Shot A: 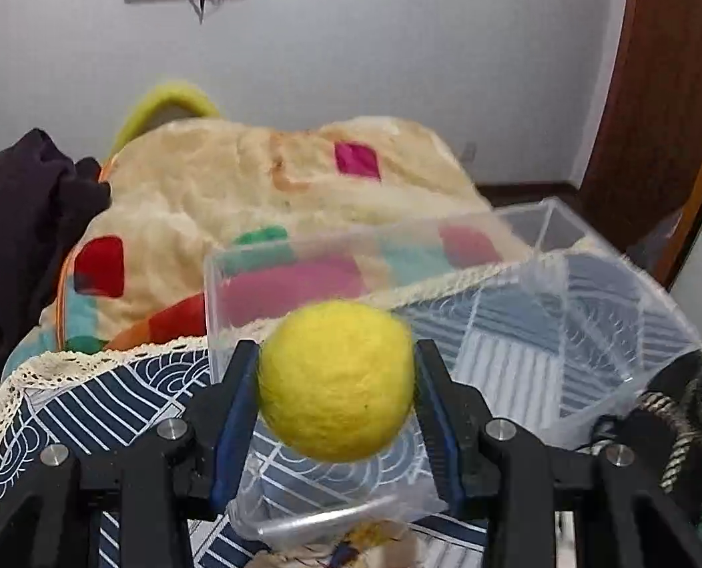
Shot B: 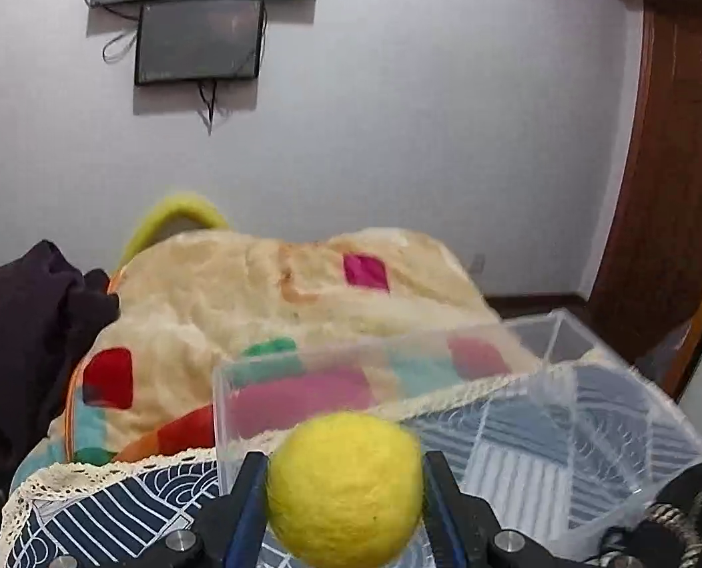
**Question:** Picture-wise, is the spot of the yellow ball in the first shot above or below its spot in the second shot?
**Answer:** Above

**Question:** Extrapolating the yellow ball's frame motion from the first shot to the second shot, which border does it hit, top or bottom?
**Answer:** Bottom

